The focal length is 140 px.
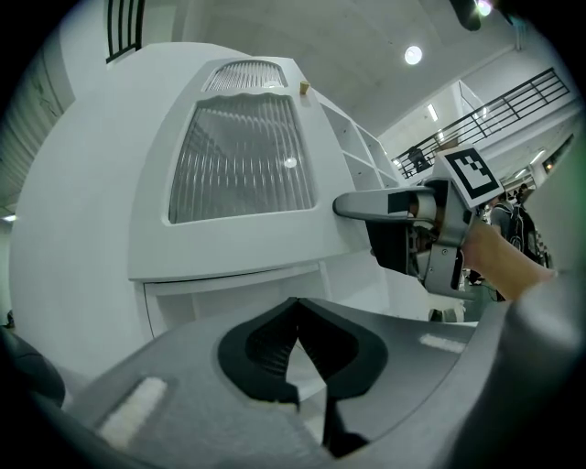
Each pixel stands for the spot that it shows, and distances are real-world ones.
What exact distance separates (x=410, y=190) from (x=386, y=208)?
0.029 m

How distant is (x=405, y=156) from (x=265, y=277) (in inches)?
198.92

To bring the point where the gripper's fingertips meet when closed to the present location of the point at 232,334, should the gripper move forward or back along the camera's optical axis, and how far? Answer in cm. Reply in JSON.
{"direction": "back", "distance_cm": 5.3}

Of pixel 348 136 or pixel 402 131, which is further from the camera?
pixel 402 131

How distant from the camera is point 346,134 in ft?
1.973

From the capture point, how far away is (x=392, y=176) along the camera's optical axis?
65.4 centimetres

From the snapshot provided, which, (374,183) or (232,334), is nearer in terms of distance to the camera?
(232,334)

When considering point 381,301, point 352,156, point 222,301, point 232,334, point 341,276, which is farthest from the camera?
point 381,301

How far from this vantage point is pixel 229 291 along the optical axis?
0.349m

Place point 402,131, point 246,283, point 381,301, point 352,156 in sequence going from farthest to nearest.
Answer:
point 402,131 > point 381,301 > point 352,156 > point 246,283

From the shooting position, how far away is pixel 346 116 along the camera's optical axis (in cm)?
55.7

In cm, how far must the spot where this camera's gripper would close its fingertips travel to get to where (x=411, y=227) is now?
15.4

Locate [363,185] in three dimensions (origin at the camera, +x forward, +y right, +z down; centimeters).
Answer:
(55.2, 30.4, -20.7)

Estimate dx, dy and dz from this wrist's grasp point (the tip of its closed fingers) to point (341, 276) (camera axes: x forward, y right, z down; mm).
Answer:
(459, 198, 137)

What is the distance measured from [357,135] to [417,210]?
0.661 metres

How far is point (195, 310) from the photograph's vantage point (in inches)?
11.45

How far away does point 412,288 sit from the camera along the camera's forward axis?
64.5 cm

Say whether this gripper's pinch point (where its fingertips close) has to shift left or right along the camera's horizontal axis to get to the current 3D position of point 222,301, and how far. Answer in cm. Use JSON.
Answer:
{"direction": "left", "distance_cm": 20.3}

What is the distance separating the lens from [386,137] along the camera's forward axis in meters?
3.632

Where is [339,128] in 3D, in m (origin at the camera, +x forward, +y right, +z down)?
(0.602, 0.237, -0.543)

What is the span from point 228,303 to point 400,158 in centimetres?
509.6

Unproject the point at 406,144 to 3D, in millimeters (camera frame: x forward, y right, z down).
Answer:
(3189, 3533, -2787)

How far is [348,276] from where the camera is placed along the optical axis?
59.2 cm

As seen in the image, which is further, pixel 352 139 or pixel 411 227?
pixel 352 139

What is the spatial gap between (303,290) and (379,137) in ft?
18.933

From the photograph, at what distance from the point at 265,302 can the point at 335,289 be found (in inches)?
11.86

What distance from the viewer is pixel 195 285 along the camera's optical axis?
0.146 metres
